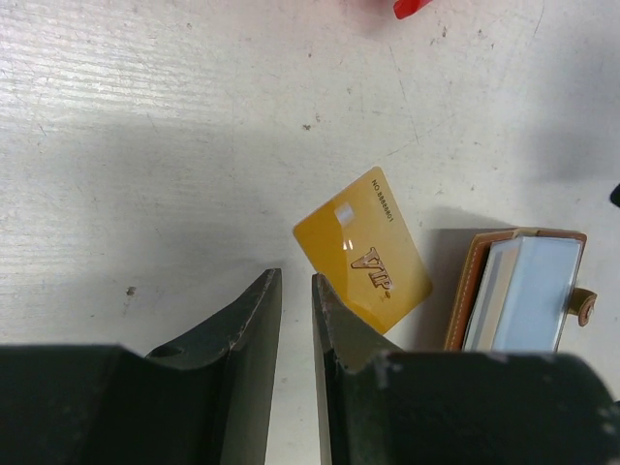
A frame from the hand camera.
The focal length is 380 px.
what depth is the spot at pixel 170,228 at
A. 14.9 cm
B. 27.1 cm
A
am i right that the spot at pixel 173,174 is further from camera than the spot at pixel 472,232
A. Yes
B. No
B
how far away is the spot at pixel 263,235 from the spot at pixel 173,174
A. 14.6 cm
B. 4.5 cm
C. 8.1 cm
B
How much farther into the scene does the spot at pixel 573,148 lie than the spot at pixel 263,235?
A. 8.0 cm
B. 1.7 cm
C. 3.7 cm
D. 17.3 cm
A
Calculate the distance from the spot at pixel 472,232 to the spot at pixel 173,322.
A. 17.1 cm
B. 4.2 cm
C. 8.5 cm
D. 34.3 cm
A
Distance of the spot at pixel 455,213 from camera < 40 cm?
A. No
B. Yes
B
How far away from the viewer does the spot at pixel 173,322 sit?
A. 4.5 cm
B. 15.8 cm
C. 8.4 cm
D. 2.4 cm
B
